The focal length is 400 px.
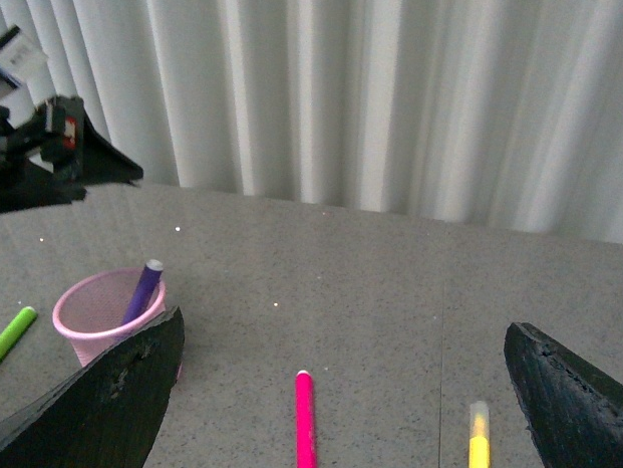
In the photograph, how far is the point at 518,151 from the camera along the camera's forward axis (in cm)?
60.4

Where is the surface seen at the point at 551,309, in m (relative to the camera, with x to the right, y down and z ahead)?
(0.284, 0.090, 0.466)

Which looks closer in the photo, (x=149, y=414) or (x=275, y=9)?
(x=149, y=414)

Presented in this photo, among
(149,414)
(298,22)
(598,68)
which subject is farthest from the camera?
(298,22)

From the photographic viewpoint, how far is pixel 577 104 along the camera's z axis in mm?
537

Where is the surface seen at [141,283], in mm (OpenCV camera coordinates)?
(-149, 44, 350)

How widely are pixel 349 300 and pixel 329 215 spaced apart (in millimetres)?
227

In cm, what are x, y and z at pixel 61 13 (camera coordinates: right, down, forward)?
(-41.0, -36.2, 65.7)

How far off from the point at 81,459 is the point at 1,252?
668 mm

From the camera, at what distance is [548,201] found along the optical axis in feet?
1.98

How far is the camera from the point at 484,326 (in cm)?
44.2

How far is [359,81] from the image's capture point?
0.62 meters

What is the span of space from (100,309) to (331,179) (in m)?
0.44

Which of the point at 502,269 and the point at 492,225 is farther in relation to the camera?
the point at 492,225

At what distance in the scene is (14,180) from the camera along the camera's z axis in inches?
11.66

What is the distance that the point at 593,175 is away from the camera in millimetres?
584

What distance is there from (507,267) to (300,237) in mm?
296

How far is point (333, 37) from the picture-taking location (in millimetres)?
594

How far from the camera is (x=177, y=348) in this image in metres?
0.10

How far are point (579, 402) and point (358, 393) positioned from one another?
315 mm

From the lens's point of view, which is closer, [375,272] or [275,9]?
[375,272]

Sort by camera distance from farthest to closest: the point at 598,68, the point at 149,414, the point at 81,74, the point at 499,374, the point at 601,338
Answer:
the point at 81,74 > the point at 598,68 > the point at 601,338 > the point at 499,374 > the point at 149,414

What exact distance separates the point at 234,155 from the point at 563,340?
0.60 meters
